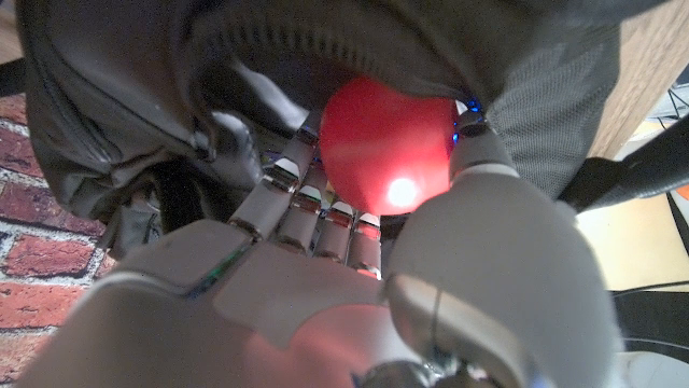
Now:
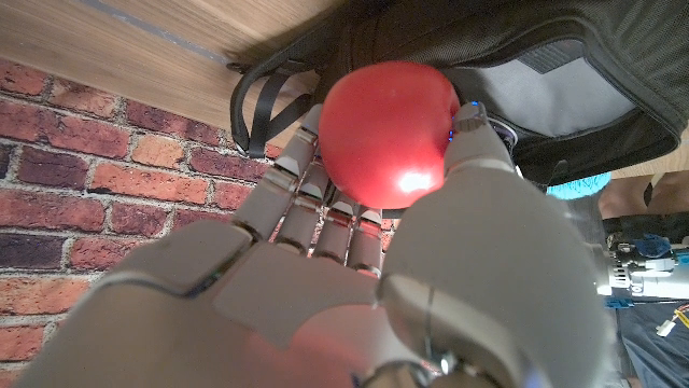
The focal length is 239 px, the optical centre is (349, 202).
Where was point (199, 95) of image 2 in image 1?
out of view
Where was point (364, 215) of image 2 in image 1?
moved
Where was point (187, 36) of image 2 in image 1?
out of view
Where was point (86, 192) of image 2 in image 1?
out of view
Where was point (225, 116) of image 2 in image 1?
out of view
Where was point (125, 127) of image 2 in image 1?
out of view
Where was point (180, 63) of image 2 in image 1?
out of view
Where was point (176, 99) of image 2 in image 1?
out of view
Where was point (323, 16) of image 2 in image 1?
out of view
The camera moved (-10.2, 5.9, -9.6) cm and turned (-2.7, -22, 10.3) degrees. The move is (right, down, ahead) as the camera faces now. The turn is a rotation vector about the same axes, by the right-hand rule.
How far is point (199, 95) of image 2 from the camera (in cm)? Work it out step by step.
Match in image 1: out of view, so can't triangulate
Depth ≈ 45.2 cm
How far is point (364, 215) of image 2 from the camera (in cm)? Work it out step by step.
Match in image 1: it moved, so can't triangulate
Depth ≈ 13.6 cm
